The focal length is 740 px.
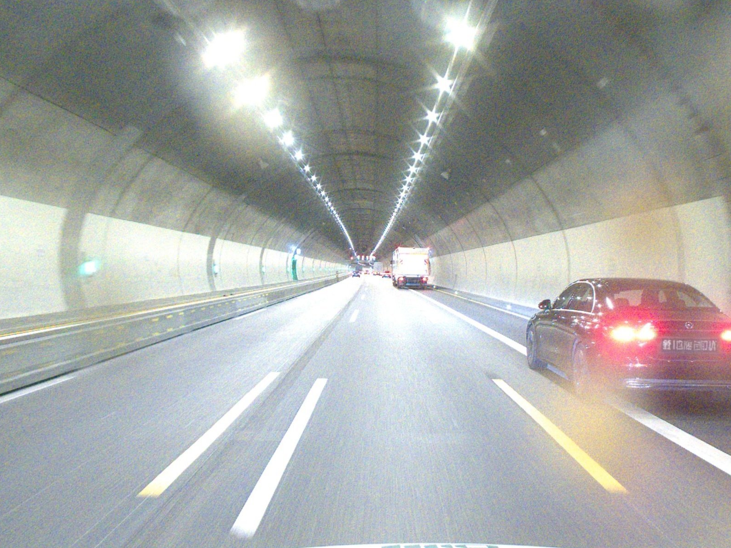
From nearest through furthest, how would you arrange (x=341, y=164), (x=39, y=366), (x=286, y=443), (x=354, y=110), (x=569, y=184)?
1. (x=286, y=443)
2. (x=39, y=366)
3. (x=569, y=184)
4. (x=354, y=110)
5. (x=341, y=164)

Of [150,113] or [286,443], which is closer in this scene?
[286,443]

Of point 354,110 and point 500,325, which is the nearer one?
point 500,325

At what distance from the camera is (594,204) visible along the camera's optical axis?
22.4 metres

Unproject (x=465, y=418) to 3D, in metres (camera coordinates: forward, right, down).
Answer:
(7.78, 1.05, 1.45)

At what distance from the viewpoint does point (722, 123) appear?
43.1ft

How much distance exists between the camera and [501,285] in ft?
134

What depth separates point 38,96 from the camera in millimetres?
17857

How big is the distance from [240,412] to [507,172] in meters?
23.1

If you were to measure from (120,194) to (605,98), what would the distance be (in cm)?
1747

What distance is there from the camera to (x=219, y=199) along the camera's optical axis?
40010 mm

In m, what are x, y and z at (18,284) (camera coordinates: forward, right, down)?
(20.65, -9.40, 0.27)

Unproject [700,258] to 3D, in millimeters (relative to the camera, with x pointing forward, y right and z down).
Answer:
(15944, 7327, -312)

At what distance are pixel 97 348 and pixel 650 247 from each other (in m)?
13.5

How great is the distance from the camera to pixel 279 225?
64505 mm

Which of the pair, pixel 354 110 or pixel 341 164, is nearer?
pixel 354 110

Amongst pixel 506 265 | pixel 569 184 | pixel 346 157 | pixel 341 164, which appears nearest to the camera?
pixel 569 184

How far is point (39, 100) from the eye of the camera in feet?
59.5

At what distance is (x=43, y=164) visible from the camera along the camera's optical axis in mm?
20441

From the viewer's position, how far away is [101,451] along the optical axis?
6387 mm

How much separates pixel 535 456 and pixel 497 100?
18.2 m

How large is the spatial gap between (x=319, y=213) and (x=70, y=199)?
55083 mm

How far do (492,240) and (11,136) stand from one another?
29112 millimetres
